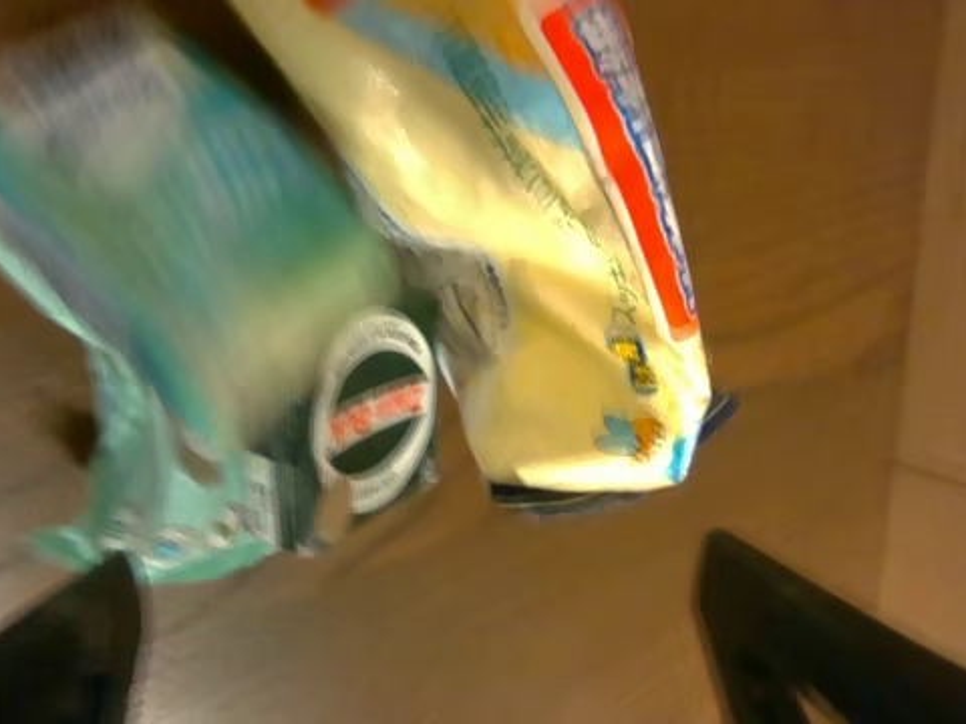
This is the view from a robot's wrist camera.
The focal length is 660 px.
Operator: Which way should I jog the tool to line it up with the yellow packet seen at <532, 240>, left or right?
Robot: right
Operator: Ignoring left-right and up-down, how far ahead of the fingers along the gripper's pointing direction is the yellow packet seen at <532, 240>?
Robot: about 0.085m
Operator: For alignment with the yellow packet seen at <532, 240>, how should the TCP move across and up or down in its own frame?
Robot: 0.031m to the right; 0.031m up
